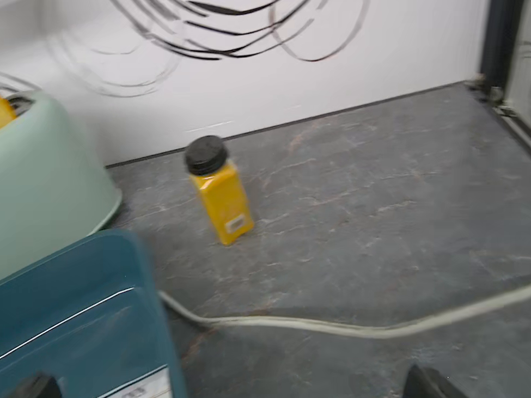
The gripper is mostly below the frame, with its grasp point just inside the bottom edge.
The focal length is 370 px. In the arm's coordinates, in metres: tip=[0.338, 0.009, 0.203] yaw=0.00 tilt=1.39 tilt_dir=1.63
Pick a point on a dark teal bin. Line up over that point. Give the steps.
Dark teal bin: pixel (36, 335)
Going straight down, the gripper lands: below the image
Offset right in the image ≈ -0.262 m
Offset up in the image ≈ 0.159 m
Image right, in the arm's axes = (cos(yaw), sin(yaw)) = (cos(0.00), sin(0.00)) = (1.000, 0.000)
Image up, in the arm's axes = (-sin(yaw), cos(yaw)) = (0.000, 1.000)
Move = offset right × image right + offset up × image up = -0.262 × (1.000, 0.000) + 0.159 × (0.000, 1.000) = (-0.262, 0.159) m
Target = tip + move = (0.338, 0.009) + (-0.262, 0.159) = (0.076, 0.168) m
Distance to move = √((-0.262)² + 0.159²) = 0.306 m
Already lined up (within 0.02 m)? 0.306 ≥ 0.02, so no
